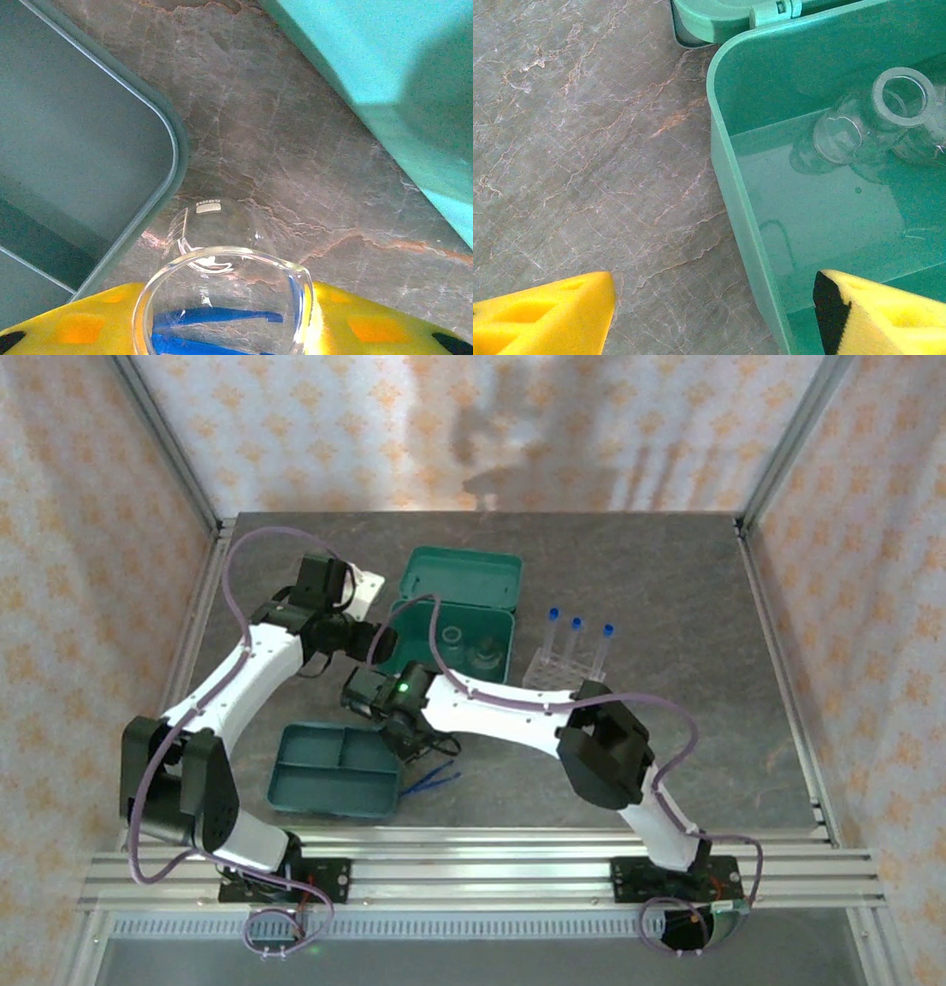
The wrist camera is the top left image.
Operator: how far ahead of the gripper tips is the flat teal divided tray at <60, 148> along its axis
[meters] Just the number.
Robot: 0.050
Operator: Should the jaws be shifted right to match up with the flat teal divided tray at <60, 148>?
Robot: Nope
